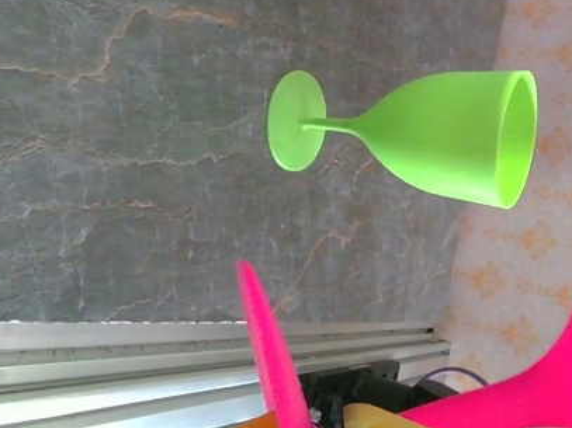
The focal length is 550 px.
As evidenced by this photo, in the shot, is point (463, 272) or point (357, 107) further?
point (463, 272)

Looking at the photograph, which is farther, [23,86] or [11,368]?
[11,368]

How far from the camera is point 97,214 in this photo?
0.966 ft

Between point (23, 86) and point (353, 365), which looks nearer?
point (23, 86)

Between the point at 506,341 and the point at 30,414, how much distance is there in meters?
0.69

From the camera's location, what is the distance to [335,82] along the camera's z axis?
0.46 meters

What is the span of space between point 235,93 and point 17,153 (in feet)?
0.48

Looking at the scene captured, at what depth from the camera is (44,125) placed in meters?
0.26

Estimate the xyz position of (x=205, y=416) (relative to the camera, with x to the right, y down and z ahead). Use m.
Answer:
(-0.056, 0.142, 0.389)

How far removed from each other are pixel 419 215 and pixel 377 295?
12.3cm

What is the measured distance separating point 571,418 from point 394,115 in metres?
0.26

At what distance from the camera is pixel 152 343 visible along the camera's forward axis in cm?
35.9

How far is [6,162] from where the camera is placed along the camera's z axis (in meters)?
0.25

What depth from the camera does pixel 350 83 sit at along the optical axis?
476 mm

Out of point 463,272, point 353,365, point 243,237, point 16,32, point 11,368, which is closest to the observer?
point 16,32

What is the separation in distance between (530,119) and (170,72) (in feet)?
0.75

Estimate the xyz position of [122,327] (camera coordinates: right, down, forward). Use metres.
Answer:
(-0.093, 0.066, 0.324)

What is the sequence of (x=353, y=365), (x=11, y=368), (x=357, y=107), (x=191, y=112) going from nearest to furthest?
(x=11, y=368) → (x=191, y=112) → (x=357, y=107) → (x=353, y=365)

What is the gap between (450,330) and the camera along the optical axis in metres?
0.84

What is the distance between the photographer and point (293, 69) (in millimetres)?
409

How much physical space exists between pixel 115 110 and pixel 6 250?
0.09m

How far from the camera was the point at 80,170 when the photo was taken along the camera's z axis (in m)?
0.28

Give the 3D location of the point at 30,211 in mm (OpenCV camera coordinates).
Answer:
(-118, -1, 265)
